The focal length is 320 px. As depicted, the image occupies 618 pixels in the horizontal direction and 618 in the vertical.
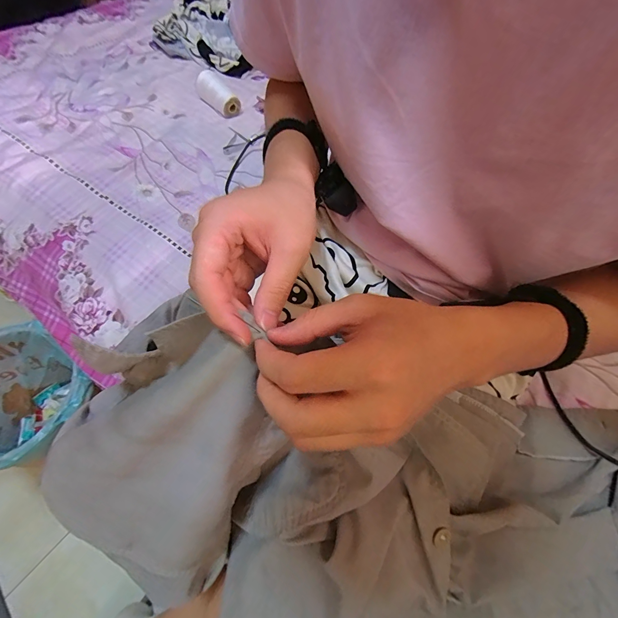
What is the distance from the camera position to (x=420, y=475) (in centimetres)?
27.2

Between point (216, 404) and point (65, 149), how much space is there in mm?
706

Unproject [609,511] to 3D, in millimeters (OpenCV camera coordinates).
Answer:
(325, 220, 349)

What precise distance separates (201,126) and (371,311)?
0.70 m

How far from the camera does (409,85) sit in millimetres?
224

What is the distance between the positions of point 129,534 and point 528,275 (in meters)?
0.40

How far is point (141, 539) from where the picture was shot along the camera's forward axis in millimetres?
259

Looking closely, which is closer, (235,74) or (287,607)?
(287,607)

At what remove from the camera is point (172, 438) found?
218mm

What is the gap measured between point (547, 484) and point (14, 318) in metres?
1.32

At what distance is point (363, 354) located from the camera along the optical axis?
155mm

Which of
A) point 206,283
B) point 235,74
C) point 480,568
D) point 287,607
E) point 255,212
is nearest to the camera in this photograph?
point 206,283

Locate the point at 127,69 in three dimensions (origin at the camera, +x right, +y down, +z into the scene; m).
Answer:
(-0.469, -0.620, 0.833)

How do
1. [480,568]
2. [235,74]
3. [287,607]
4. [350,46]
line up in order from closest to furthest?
[350,46]
[287,607]
[480,568]
[235,74]

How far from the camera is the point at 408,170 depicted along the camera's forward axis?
26.6cm

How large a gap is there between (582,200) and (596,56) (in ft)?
0.26

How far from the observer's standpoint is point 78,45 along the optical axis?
868 millimetres

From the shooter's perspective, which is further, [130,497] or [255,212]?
[130,497]

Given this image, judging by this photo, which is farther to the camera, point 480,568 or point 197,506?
point 480,568

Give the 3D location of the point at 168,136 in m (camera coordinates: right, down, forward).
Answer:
(-0.294, -0.360, 0.672)

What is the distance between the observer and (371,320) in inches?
6.95

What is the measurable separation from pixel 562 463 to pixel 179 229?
631 mm

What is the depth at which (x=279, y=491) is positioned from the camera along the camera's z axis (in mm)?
281
